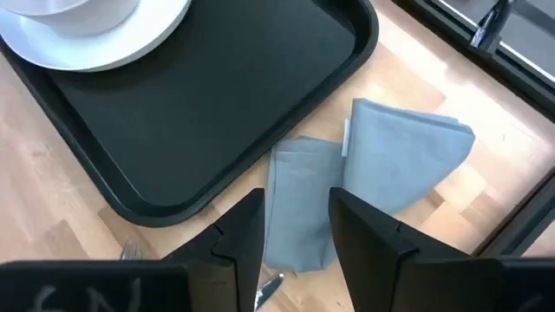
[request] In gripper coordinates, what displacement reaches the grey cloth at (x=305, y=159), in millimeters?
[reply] Right by 20 mm, then down by 49 mm, then forward by 175 mm.
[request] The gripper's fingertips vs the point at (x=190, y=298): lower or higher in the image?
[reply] Higher.
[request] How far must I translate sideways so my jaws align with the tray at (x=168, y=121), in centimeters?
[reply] Left by 13.2 cm.
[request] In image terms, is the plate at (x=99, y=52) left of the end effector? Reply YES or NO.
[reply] YES.
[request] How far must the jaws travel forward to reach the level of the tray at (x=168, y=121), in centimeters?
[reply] 21.8 cm.
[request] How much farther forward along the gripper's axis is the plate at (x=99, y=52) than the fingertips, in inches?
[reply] 10.6 in.
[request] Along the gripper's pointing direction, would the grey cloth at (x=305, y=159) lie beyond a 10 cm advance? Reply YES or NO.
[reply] YES.
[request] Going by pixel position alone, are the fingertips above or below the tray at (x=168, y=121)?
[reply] Below.
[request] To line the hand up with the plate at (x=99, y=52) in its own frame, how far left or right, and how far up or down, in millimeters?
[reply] Left by 227 mm, then up by 55 mm.
